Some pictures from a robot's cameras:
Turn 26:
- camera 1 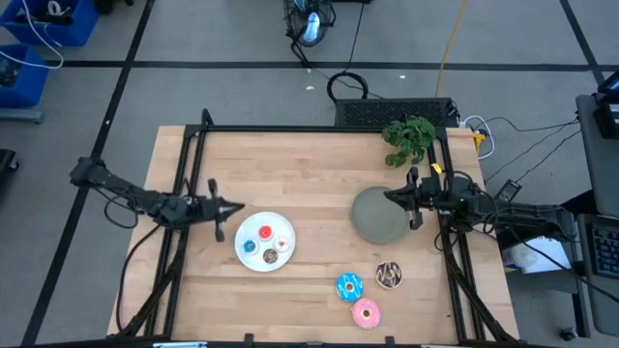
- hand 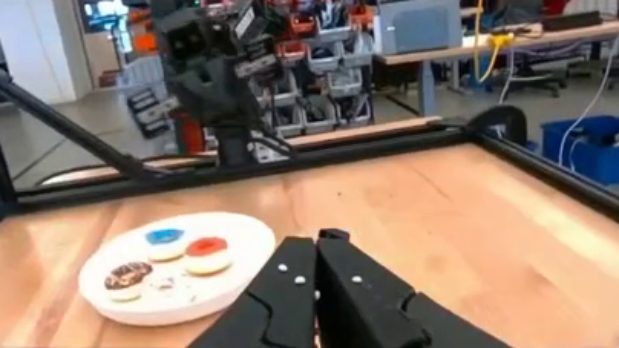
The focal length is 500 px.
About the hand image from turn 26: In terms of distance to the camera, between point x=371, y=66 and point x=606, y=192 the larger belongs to point x=371, y=66.
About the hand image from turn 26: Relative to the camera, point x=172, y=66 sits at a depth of 1.9 ft.
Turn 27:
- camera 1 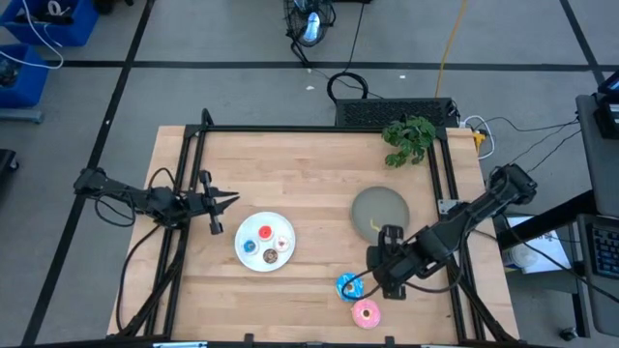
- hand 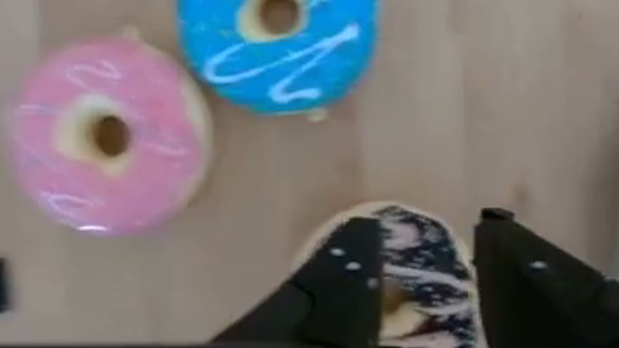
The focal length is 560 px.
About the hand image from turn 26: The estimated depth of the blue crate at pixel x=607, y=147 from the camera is 7.5 ft.
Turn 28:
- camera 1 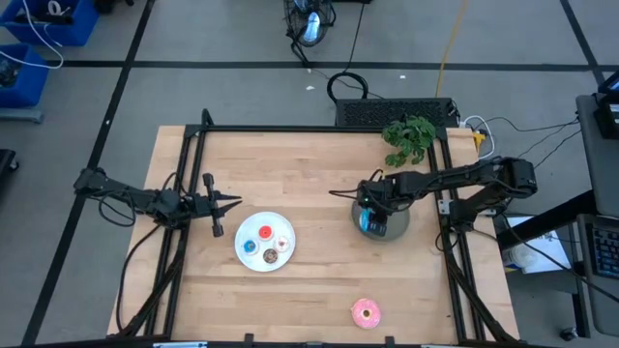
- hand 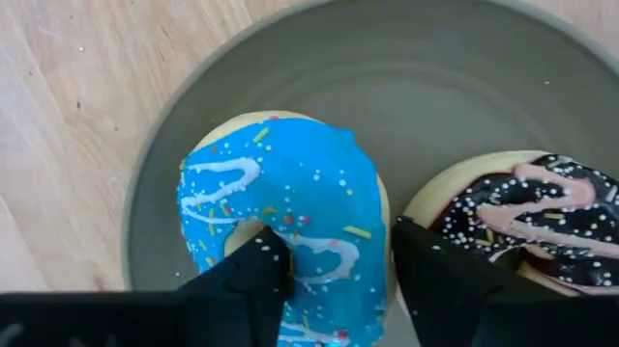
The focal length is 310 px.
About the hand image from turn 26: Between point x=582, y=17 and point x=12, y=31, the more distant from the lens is point x=12, y=31.
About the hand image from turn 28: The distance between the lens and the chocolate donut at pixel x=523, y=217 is 0.3 ft.
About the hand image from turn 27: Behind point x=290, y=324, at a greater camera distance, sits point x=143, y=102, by 0.5 ft.
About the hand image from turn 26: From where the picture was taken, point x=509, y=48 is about 7.2 ft away.
